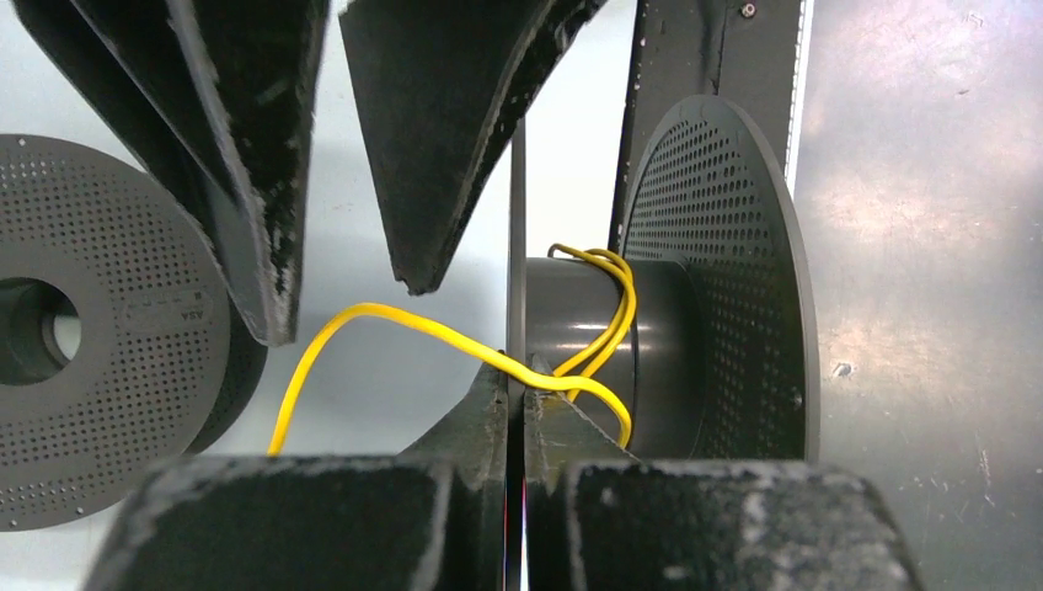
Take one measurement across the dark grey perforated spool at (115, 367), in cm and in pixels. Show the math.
Physical size ≈ 17.5 cm
Edge pixels: (115, 159), (115, 500)
Apparent size = 500 - 159 = 341 px
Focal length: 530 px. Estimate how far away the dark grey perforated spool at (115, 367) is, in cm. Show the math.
Distance from the camera = focal length × physical size / apparent size = 530 × 17.5 / 341 = 27.2 cm
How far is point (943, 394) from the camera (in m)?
0.400
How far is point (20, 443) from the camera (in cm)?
26.3
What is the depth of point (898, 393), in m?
0.396
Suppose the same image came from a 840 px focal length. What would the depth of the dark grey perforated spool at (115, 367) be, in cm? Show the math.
Distance from the camera = focal length × physical size / apparent size = 840 × 17.5 / 341 = 43.1 cm
